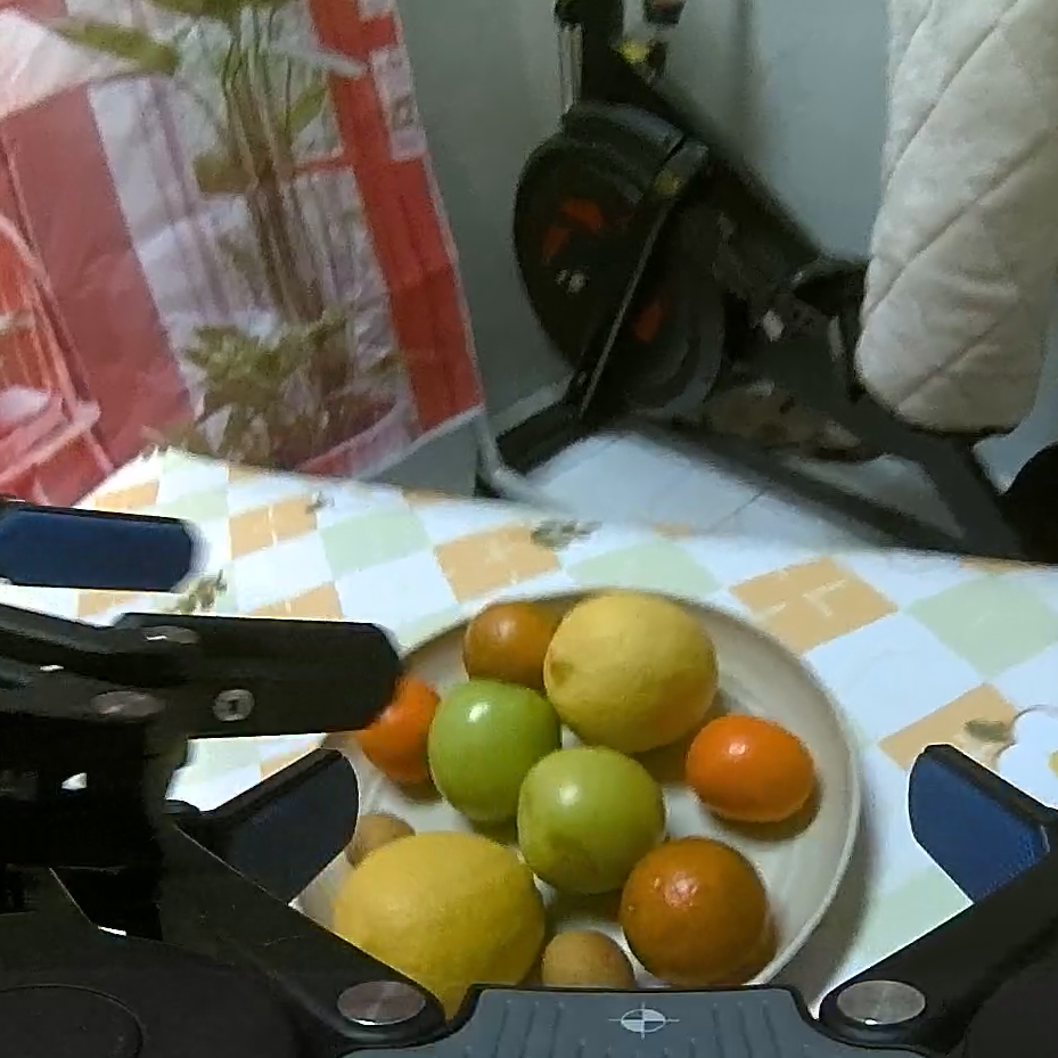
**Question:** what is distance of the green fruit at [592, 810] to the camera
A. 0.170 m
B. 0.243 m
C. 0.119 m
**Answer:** B.

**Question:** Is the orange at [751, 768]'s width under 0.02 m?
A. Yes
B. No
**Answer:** B.

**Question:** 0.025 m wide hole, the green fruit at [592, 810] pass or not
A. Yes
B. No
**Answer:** B.

